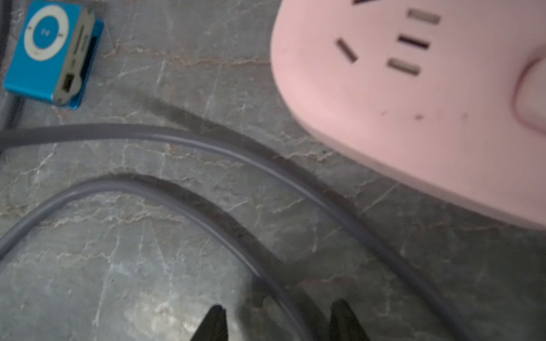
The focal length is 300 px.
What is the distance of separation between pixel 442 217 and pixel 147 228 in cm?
10.0

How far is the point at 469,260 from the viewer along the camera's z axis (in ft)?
0.290

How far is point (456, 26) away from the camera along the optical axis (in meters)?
0.070

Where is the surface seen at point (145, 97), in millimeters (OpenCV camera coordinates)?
(-50, -27, 118)

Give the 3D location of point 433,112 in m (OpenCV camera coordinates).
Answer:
(0.038, -0.013, 0.071)

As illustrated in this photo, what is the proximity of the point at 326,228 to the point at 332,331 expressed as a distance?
27 millimetres

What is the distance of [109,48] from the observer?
12.4 centimetres

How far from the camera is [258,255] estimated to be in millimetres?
103

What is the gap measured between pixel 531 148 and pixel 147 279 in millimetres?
119

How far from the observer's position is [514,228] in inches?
3.40

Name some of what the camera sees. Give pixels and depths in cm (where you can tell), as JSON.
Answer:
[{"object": "long grey cable", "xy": [114, 185]}, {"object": "pink power strip", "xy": [491, 113], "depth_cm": 6.8}]

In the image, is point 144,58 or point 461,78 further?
point 144,58

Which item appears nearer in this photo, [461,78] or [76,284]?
[461,78]

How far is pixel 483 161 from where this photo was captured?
2.69 inches

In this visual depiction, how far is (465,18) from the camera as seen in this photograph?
0.069 m

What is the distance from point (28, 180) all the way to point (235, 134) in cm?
9.4

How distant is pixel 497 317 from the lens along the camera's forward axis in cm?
8.6

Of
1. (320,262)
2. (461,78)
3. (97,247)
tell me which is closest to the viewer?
(461,78)
